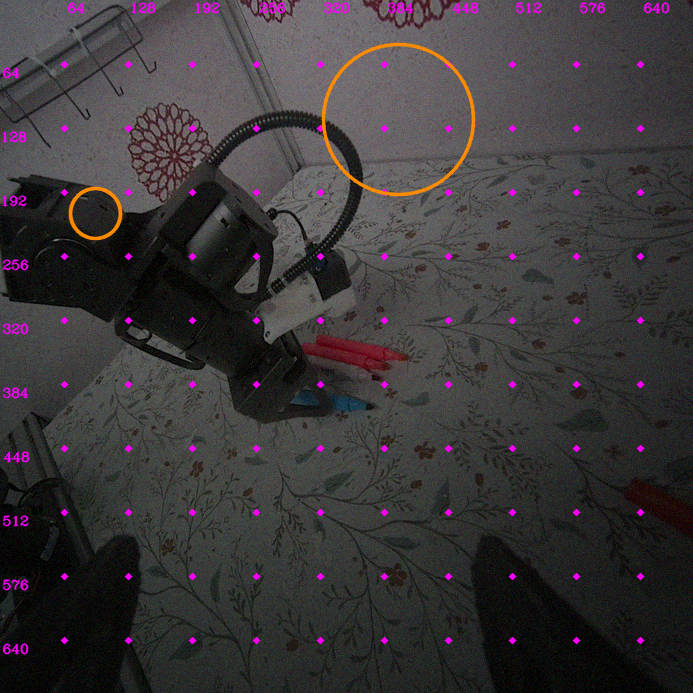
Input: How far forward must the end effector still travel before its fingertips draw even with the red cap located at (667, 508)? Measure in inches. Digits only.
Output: 4.0
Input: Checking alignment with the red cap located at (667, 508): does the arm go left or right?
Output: right
